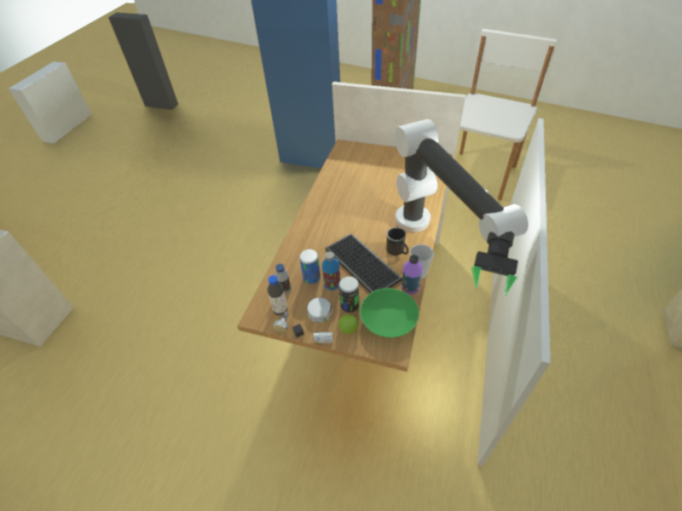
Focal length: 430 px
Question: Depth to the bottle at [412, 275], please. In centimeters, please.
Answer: 143

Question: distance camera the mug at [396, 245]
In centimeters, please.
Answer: 159

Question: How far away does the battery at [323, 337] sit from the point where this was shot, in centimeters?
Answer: 137

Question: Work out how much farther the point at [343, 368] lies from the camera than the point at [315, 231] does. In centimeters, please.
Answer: 27

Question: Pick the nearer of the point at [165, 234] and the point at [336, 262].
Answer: point at [336, 262]

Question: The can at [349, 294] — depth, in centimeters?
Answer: 138

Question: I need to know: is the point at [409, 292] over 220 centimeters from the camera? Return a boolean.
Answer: false

